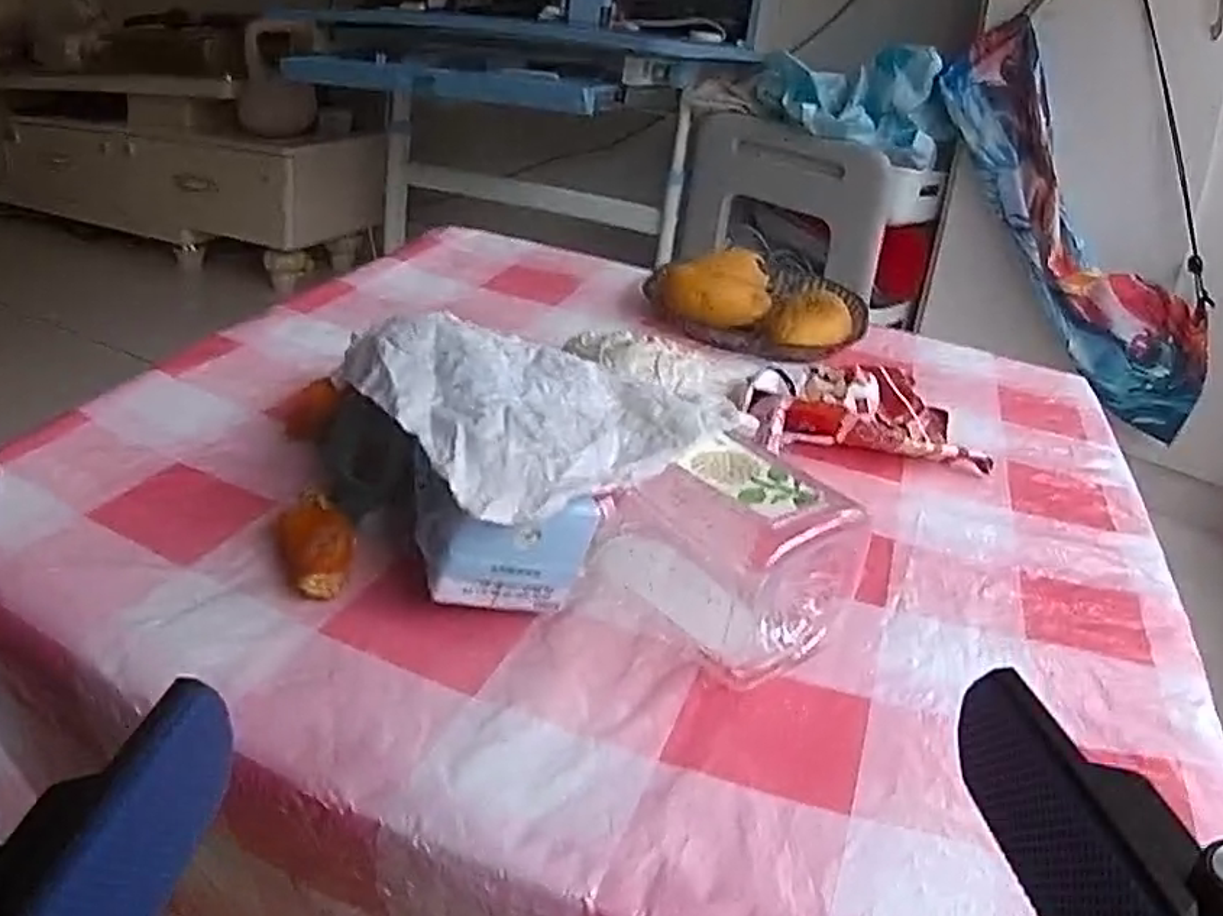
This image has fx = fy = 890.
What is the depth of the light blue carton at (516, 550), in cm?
27.5
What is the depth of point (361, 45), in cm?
135.7
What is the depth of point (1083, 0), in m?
1.05
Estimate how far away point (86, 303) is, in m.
1.59
